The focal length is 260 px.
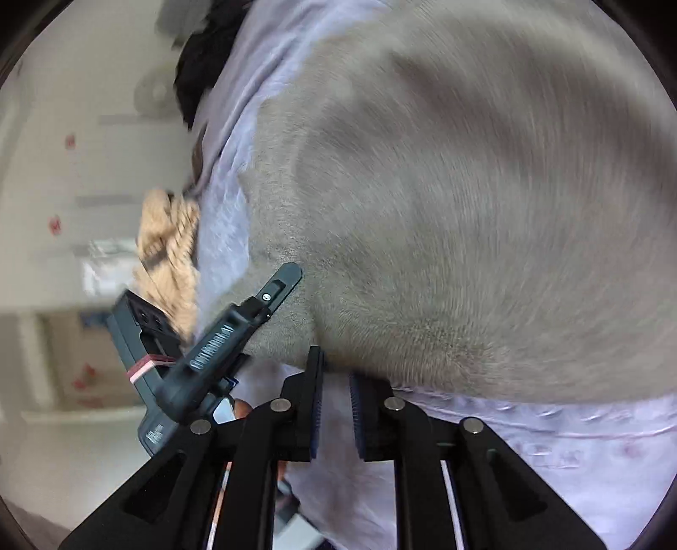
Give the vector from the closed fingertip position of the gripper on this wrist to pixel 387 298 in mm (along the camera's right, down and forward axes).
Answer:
(31, -32, 19)

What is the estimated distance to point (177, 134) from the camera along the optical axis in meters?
1.566

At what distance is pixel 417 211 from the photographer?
0.125 metres

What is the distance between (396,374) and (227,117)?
576 mm

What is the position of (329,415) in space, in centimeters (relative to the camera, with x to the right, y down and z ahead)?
(-0.2, 10.9, 20.7)

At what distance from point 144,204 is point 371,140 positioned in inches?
28.99

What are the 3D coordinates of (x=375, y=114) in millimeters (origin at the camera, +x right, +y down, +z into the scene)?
(26, -105, 128)

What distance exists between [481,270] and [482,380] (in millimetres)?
54

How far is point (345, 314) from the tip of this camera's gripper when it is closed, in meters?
0.048

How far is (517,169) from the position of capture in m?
0.082

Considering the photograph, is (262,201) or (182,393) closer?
(182,393)

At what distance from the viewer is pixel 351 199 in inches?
6.28

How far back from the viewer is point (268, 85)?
1.027 feet

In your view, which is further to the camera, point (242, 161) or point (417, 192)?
point (242, 161)

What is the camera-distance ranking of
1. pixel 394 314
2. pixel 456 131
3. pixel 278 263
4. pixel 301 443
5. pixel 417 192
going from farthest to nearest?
pixel 278 263 → pixel 394 314 → pixel 417 192 → pixel 456 131 → pixel 301 443

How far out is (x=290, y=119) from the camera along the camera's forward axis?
0.199m

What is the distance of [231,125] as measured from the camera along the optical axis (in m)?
0.425

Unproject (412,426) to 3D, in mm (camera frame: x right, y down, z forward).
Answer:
(25, 43, 70)

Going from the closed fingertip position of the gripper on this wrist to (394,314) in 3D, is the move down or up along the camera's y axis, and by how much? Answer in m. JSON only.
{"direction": "up", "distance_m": 0.022}

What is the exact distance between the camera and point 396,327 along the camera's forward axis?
14.4cm

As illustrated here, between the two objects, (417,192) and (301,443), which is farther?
(417,192)

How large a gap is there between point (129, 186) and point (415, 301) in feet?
7.009

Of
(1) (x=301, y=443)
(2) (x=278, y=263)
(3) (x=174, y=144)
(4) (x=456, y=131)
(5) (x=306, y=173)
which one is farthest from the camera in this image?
(3) (x=174, y=144)

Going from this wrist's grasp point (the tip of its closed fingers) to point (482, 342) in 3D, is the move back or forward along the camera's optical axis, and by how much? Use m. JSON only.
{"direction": "back", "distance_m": 0.021}

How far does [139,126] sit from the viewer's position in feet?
4.404

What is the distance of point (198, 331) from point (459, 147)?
0.766m

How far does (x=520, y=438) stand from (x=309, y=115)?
10.12 inches
